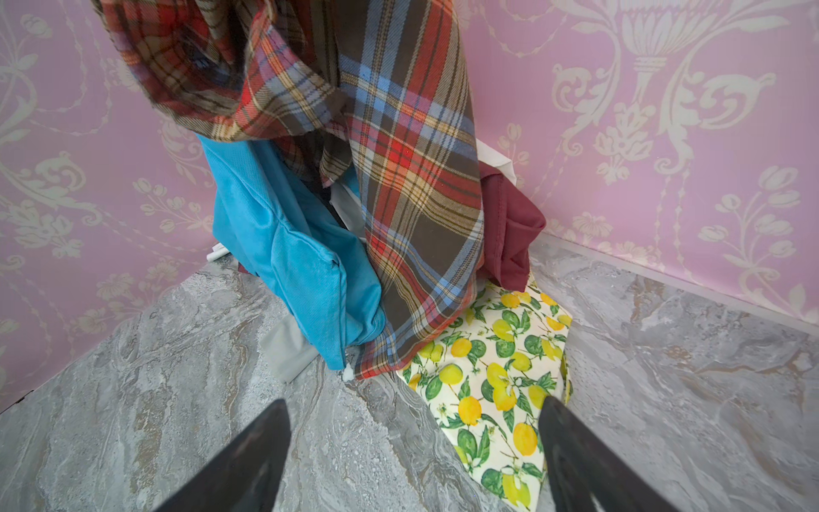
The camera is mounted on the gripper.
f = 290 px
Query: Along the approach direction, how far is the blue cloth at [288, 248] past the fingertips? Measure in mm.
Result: 144 mm
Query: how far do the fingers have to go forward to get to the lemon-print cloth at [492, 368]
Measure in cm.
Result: 14.8 cm
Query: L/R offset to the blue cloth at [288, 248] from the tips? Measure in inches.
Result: left 3.7 in
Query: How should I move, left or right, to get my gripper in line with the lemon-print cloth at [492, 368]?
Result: right
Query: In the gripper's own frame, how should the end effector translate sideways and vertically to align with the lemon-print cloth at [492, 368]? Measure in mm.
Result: right 85 mm and down 145 mm
